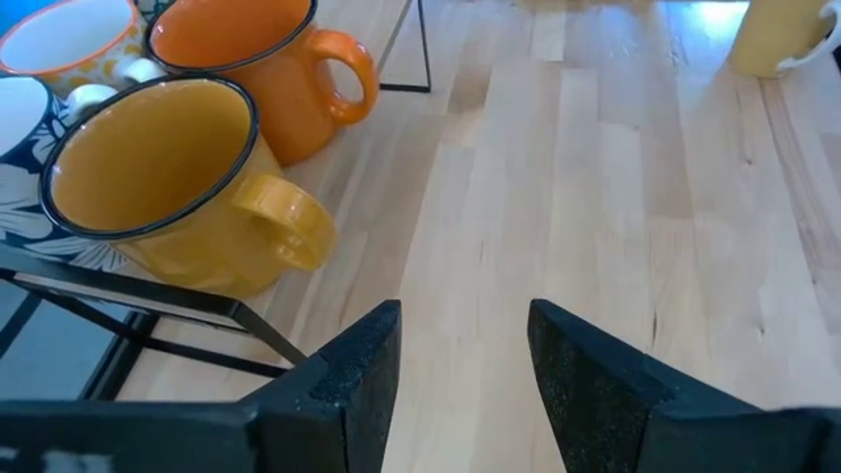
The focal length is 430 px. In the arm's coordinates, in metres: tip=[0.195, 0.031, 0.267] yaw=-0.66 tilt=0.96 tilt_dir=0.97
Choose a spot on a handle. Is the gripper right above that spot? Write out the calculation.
Handle: at (270, 196)
Spot straight below the gripper: (468, 463)
Gap right in the picture ≈ -0.089 m
Gap up in the picture ≈ 0.089 m
Picture right, in the arm's axes = (cos(yaw), sin(yaw)) = (cos(-0.66), sin(-0.66)) = (0.790, -0.613)
Picture up, in the arm's axes = (-sin(yaw), cos(yaw)) = (0.613, 0.790)
Move = gap right × picture right + gap up × picture up = -0.089 × (0.790, -0.613) + 0.089 × (0.613, 0.790) = (-0.016, 0.125) m
Target = tip + move = (0.195, 0.031) + (-0.016, 0.125) = (0.179, 0.156) m
Length of the move = √((-0.016)² + 0.125²) = 0.126 m
Lined up (within 0.02 m)? 0.126 ≥ 0.02, so no
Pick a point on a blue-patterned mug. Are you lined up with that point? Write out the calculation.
Blue-patterned mug: at (36, 117)
Spot straight below the gripper: (468, 463)
Gap right in the picture ≈ -0.207 m
Gap up in the picture ≈ 0.124 m
Picture right, in the arm's axes = (cos(yaw), sin(yaw)) = (cos(-0.66), sin(-0.66)) = (0.790, -0.613)
Picture up, in the arm's axes = (-sin(yaw), cos(yaw)) = (0.613, 0.790)
Move = gap right × picture right + gap up × picture up = -0.207 × (0.790, -0.613) + 0.124 × (0.613, 0.790) = (-0.088, 0.225) m
Target = tip + move = (0.195, 0.031) + (-0.088, 0.225) = (0.107, 0.256) m
Length of the move = √((-0.088)² + 0.225²) = 0.242 m
Lined up (within 0.02 m)? 0.242 ≥ 0.02, so no
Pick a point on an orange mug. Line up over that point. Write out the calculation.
Orange mug: at (255, 41)
Spot straight below the gripper: (468, 463)
Gap right in the picture ≈ -0.142 m
Gap up in the picture ≈ 0.256 m
Picture right, in the arm's axes = (cos(yaw), sin(yaw)) = (cos(-0.66), sin(-0.66)) = (0.790, -0.613)
Picture up, in the arm's axes = (-sin(yaw), cos(yaw)) = (0.613, 0.790)
Move = gap right × picture right + gap up × picture up = -0.142 × (0.790, -0.613) + 0.256 × (0.613, 0.790) = (0.045, 0.289) m
Target = tip + move = (0.195, 0.031) + (0.045, 0.289) = (0.240, 0.320) m
Length of the move = √(0.045² + 0.289²) = 0.292 m
Lined up to begin with (within 0.02 m)? 0.292 ≥ 0.02, so no
